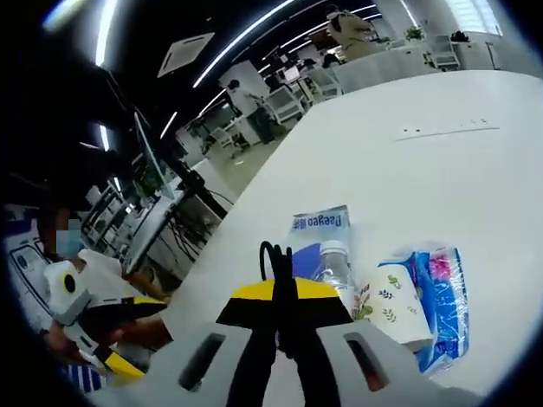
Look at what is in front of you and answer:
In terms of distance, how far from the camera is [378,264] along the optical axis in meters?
0.187

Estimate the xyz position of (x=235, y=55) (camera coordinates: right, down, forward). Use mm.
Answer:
(-1092, -4258, 3954)

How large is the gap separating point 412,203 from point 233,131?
4609mm

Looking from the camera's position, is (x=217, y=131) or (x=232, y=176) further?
(x=217, y=131)

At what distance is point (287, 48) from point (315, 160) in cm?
520.6

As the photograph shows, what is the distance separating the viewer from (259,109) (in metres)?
3.256

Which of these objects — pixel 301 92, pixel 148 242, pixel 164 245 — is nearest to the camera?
pixel 148 242

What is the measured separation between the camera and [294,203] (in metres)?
0.381

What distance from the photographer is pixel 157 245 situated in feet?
4.631

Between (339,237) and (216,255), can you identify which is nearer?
(339,237)

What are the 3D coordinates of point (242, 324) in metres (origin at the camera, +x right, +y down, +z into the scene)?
(-0.012, 0.049, 0.062)

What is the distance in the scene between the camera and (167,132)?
14.249ft

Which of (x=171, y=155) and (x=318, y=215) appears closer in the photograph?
(x=318, y=215)

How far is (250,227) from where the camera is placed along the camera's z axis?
1.354 ft

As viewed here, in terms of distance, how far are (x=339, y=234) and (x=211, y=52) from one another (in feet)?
15.350

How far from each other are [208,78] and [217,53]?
45.31 inches

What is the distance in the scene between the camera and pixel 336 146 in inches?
17.57

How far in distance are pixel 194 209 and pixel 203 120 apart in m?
3.956

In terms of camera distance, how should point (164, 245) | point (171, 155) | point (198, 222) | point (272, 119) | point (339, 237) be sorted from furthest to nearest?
point (272, 119) > point (198, 222) > point (164, 245) > point (171, 155) > point (339, 237)

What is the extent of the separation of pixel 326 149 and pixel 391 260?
0.364m

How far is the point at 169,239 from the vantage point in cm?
149.3

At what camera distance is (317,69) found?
1921 millimetres

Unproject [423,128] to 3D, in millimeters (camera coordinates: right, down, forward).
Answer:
(343, -168, 280)
